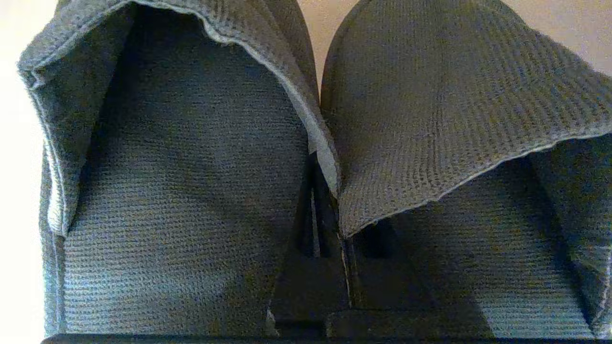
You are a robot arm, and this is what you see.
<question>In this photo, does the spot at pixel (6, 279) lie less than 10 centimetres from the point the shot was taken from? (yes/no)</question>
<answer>no</answer>
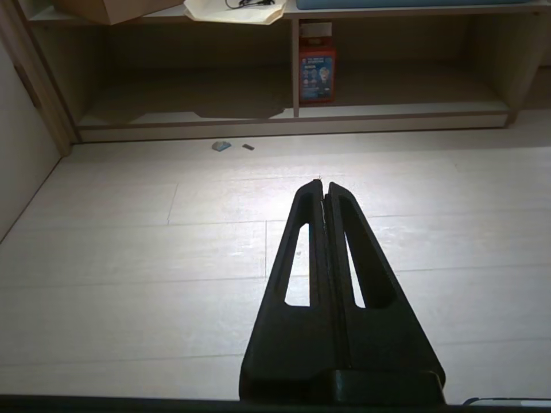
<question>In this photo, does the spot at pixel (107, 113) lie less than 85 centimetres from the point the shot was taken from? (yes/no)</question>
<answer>no</answer>
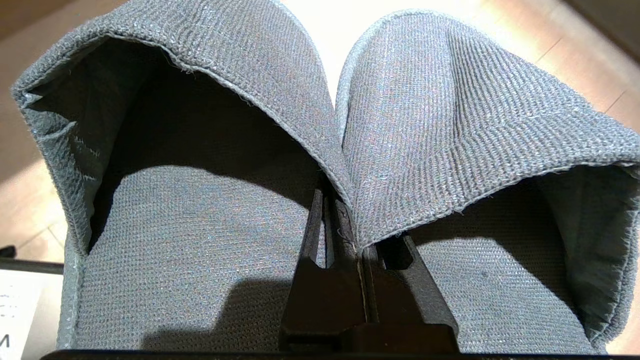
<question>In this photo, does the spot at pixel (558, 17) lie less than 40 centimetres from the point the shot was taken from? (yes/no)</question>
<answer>no</answer>
